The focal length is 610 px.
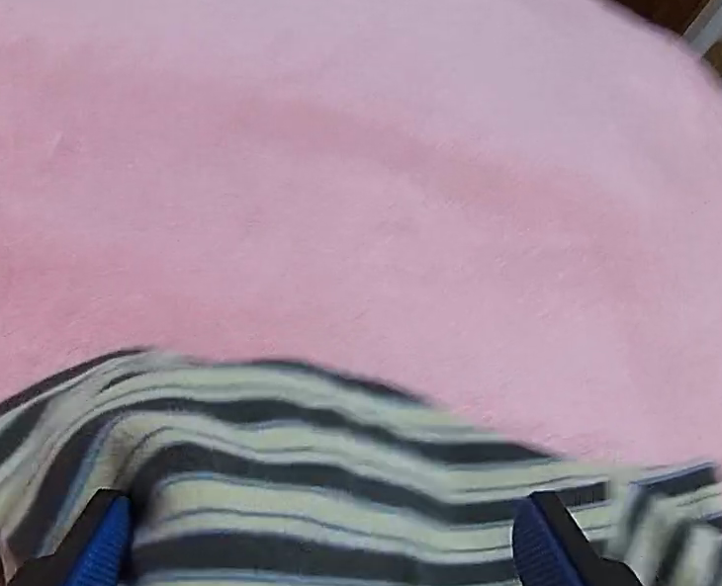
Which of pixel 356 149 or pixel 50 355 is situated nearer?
pixel 50 355

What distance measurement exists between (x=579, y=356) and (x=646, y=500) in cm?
9.5

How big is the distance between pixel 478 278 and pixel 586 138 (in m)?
0.317

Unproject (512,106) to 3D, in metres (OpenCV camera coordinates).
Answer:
(0.140, -0.172, 0.532)

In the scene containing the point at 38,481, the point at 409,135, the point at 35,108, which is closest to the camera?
the point at 38,481

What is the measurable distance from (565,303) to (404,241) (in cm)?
11.2

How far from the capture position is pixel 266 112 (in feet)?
1.171

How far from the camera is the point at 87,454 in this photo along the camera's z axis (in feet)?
0.537

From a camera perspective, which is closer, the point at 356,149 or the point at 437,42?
the point at 356,149

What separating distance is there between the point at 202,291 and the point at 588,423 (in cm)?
20.5

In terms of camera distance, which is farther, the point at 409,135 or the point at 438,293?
the point at 409,135

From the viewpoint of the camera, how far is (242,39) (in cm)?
40.9

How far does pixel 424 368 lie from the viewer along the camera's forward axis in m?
0.275

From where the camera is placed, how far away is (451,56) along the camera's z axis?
54.9cm

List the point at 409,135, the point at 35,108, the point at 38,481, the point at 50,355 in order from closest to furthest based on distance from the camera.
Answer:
the point at 38,481 → the point at 50,355 → the point at 35,108 → the point at 409,135

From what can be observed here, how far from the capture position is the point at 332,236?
0.307 meters

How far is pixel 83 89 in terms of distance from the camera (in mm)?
303

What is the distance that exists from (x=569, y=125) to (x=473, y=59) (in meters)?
0.114

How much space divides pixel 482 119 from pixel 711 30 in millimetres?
3110

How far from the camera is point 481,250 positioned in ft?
1.170

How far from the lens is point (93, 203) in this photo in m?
0.255

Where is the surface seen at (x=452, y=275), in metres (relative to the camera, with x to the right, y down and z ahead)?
(0.050, -0.010, 0.330)

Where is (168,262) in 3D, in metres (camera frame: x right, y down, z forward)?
(-0.082, -0.014, 0.252)
